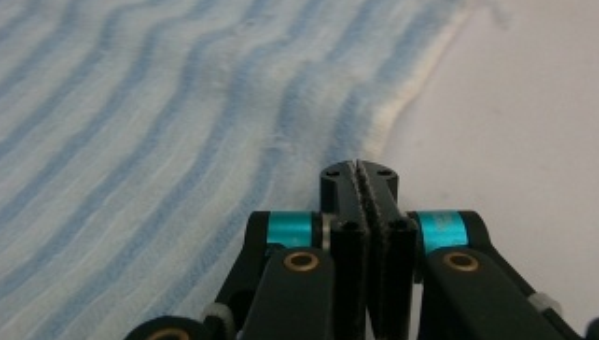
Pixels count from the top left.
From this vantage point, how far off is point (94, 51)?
~14.3 cm.

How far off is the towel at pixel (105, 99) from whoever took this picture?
~13.2 cm.

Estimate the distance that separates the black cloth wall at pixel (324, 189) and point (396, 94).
No black cloth wall in this image.

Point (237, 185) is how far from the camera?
~11.5 cm.

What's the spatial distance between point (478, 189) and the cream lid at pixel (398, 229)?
Can't see any cream lid.

